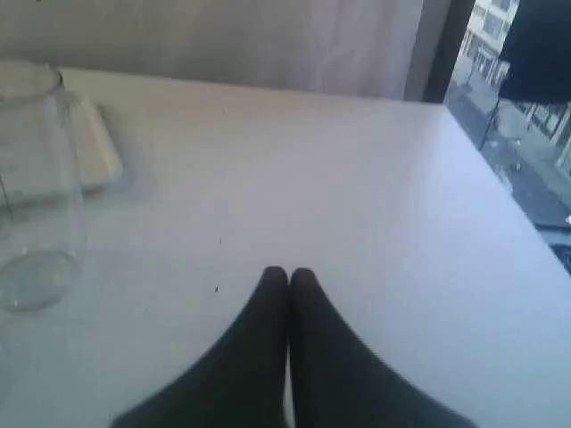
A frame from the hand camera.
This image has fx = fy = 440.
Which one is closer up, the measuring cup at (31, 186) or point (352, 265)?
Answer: The measuring cup at (31, 186) is closest.
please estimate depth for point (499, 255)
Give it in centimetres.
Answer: Approximately 42.7 cm.
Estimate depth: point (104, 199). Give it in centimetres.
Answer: The camera is 44.6 cm from point (104, 199).
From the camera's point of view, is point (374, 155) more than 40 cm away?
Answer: yes
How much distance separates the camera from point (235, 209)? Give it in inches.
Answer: Close to 17.8 in.
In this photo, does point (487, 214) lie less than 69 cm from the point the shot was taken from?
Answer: yes
